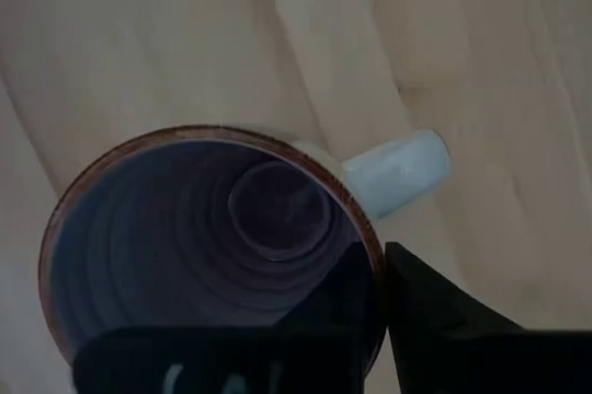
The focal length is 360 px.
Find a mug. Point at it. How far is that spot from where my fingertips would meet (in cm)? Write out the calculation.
Where the fingertips would meet: at (380, 262), depth ≈ 11.0 cm
Mug: at (207, 223), depth ≈ 13.1 cm
Ahead = object depth - fingertip depth = 13.1 - 11.0 = 2.1 cm
Right of the fingertips ≈ -6.2 cm
Down from the fingertips ≈ -1.1 cm
Total distance = √(ahead² + right² + down²) = √(2.1² + (-6.2)² + (-1.1)²) = 6.6 cm
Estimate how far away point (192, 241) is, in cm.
12.6
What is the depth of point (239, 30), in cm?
18.1
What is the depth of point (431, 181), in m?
0.195
